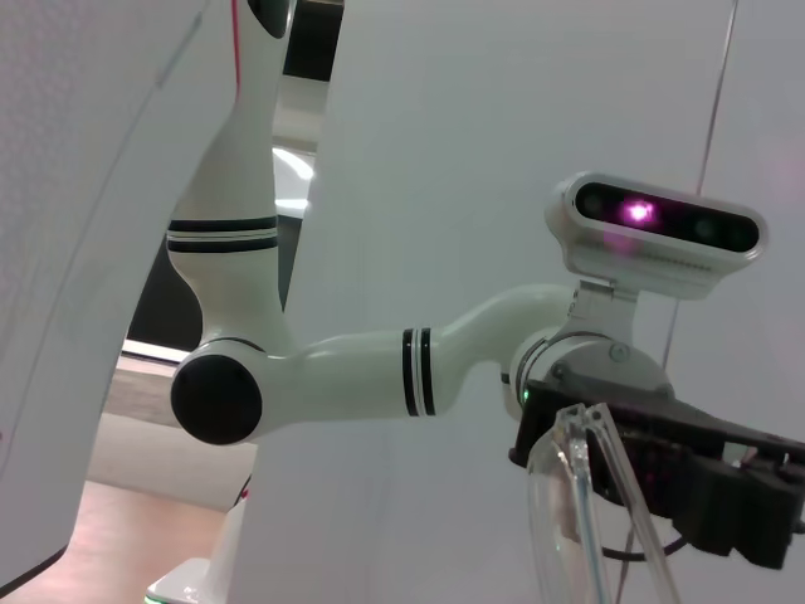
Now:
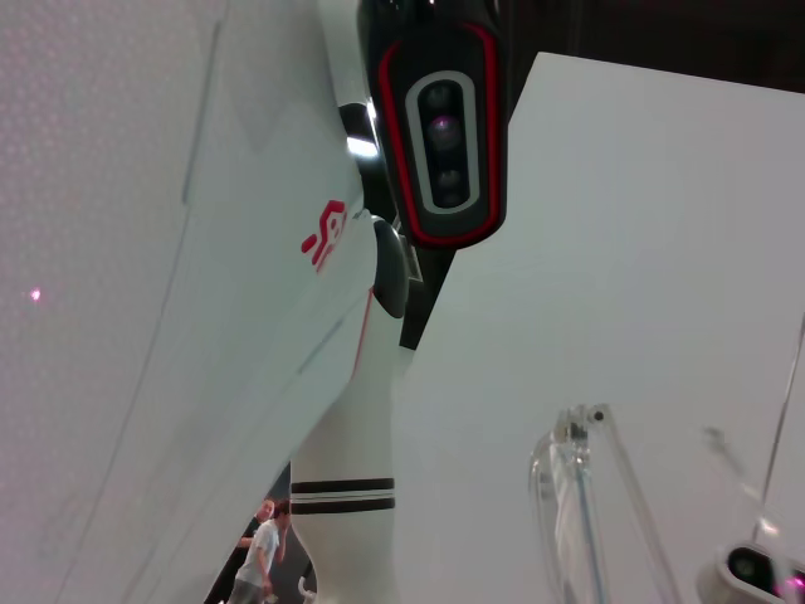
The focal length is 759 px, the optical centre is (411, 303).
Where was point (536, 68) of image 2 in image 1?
out of view
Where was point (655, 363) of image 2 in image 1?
[582, 45]
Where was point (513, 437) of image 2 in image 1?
[443, 151]
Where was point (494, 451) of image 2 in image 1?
[426, 169]
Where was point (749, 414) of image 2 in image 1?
[679, 85]
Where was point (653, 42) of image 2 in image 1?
out of view
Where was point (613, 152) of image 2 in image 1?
out of view
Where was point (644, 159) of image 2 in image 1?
out of view
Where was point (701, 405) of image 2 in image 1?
[630, 84]
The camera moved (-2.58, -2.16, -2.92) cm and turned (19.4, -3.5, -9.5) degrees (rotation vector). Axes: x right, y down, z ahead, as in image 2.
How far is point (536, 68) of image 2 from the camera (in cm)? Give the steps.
Same point in image 1: out of view, so can't triangulate
Depth by eye: about 104.7 cm
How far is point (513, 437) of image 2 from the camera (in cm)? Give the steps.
Same point in image 1: (443, 151)
Lens distortion: small
Without the rotation = (443, 151) rotated by (-19.4, 3.5, 9.5) degrees = (493, 421)
Disparity in x = 493 - 513 = -20 px
Pixels from centre = 493 - 411 = 82 px
Depth = (focal length * move right - pixels from centre * move ahead) / disparity = (759 * (-2.58) - 82 * (-2.92)) / (-20) = (-1958.22 - (-239.44)) / (-20) = -1718.78 / (-20) = 85.9 cm
